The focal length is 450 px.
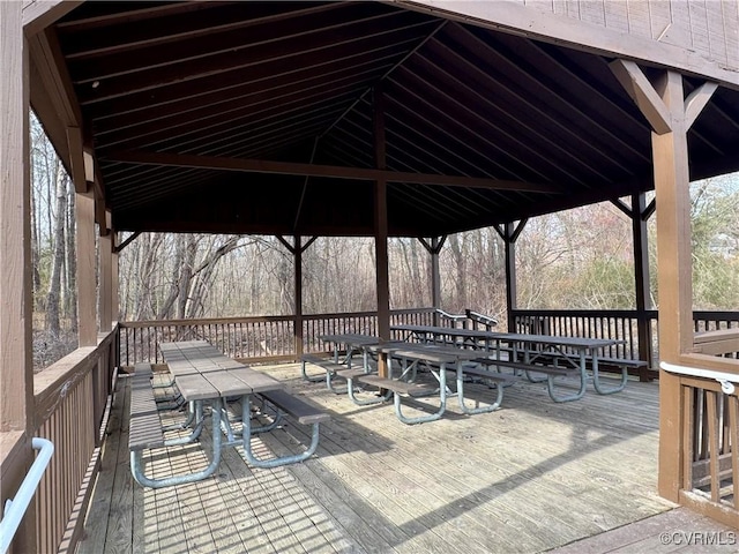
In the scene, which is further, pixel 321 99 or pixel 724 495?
pixel 321 99

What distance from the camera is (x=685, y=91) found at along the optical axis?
13.0ft

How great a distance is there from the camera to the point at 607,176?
6473mm

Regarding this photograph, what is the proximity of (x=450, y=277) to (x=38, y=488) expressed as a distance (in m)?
16.3

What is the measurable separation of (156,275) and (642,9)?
47.4ft

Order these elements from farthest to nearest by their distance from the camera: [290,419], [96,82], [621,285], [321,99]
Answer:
1. [621,285]
2. [321,99]
3. [290,419]
4. [96,82]

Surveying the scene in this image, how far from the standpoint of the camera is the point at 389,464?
3373 millimetres

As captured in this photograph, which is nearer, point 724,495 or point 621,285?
point 724,495

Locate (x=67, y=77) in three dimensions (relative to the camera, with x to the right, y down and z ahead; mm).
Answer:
(-1859, -1226, 2771)

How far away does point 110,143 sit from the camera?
4.54m

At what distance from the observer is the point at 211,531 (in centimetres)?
249

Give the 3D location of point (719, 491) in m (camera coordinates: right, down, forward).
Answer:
(1.98, 1.21, 2.54)

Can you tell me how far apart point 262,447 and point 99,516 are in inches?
56.9

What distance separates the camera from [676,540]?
2227 millimetres

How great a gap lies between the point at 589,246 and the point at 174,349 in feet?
44.9

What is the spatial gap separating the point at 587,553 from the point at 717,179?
1357 cm

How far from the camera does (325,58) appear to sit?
438cm

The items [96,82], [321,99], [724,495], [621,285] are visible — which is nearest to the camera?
[724,495]

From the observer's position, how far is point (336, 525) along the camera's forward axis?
249 cm

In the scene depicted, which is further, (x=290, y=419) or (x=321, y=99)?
(x=321, y=99)

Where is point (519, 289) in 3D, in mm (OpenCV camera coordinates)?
(5539, 449, 16672)

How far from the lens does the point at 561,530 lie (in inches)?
92.5

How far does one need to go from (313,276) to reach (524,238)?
7827mm
